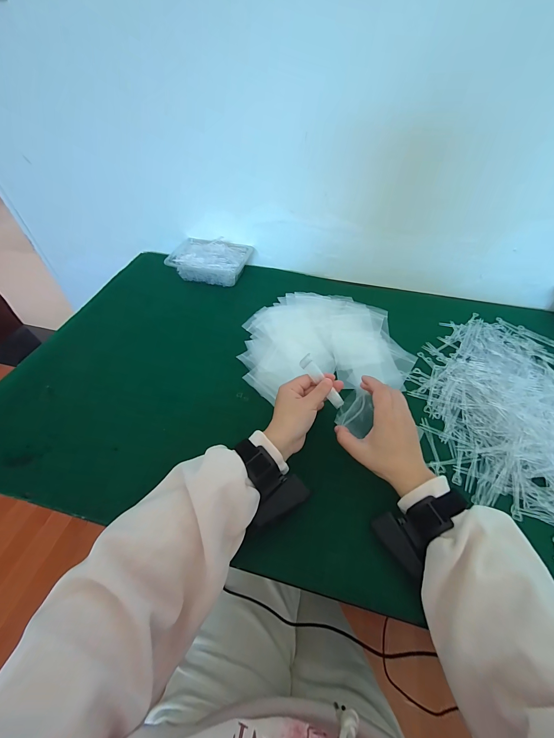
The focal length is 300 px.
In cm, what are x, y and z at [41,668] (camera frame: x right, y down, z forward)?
(-17.4, 22.2, 21.9)

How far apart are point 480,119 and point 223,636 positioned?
112.0 centimetres

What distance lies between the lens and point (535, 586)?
267 mm

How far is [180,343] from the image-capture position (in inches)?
30.62

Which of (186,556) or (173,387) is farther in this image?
(173,387)

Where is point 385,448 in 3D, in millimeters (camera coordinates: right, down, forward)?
(132, 96, 357)

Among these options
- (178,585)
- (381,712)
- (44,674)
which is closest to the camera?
(44,674)

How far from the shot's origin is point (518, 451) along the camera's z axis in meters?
0.41

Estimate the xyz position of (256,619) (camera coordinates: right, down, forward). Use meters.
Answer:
(-0.031, 0.373, 0.440)

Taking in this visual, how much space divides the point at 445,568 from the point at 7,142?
114.0 cm

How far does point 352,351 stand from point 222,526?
0.37 metres

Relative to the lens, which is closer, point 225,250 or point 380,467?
point 380,467

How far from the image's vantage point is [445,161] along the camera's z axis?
0.74m

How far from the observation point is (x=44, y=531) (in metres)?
1.04

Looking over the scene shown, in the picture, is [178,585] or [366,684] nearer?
[178,585]

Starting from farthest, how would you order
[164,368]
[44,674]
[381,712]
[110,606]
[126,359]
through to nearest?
[164,368] → [126,359] → [381,712] → [110,606] → [44,674]

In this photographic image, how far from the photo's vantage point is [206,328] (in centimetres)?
81.0

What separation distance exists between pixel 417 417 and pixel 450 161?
2.230 ft

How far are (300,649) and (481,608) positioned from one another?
1.004 ft

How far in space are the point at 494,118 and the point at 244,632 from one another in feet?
3.64

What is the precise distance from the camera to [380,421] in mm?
365

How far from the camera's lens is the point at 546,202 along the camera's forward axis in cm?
67.6

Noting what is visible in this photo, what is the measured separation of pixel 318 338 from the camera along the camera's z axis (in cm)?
55.7
